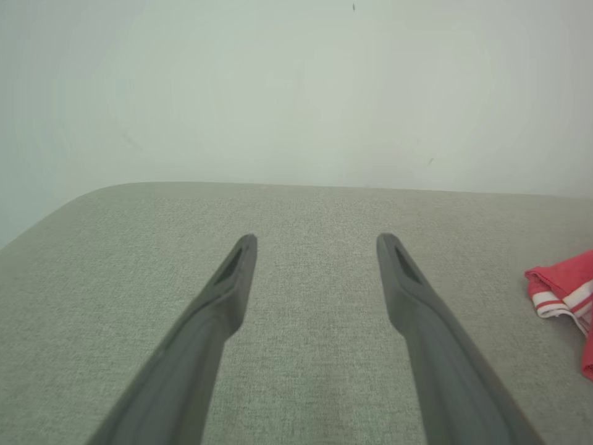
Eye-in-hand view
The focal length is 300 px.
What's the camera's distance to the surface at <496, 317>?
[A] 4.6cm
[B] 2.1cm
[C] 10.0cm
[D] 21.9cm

D

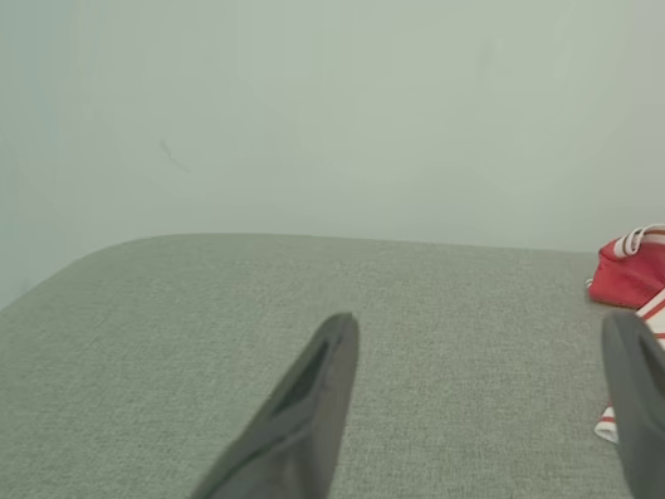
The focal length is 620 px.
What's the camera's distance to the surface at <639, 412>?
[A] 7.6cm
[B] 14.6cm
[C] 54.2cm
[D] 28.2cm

A

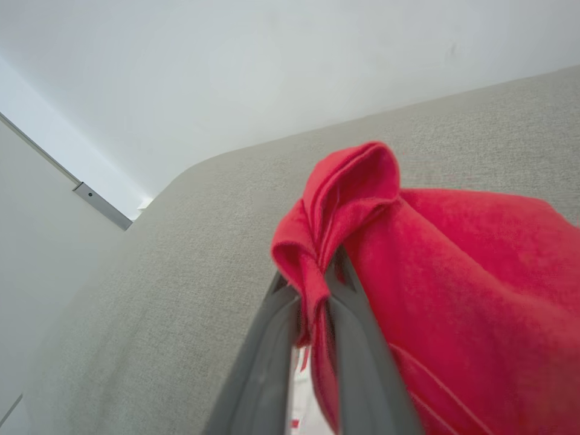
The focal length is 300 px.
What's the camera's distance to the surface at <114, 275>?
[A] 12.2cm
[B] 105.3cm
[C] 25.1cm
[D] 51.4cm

D

